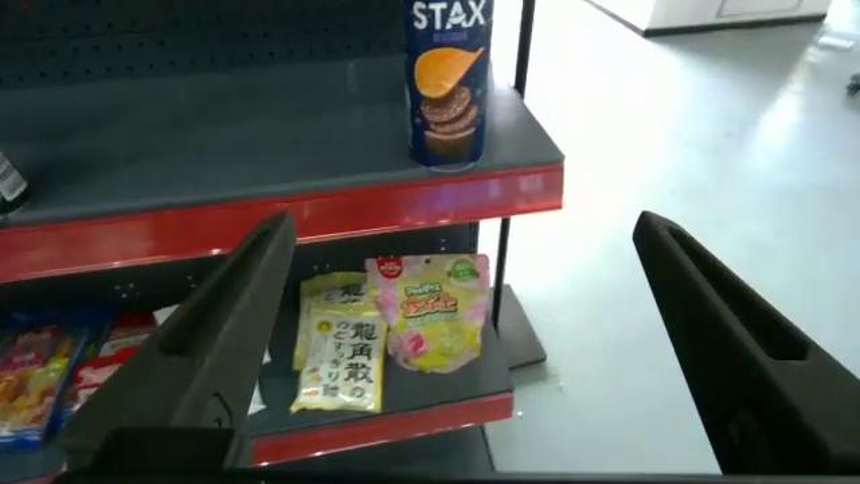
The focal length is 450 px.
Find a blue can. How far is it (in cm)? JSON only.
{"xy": [446, 24], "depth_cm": 29.9}
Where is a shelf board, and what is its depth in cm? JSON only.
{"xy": [156, 159], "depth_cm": 40.9}
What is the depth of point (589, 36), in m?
3.17
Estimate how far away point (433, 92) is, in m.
0.33
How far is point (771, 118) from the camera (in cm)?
245.4
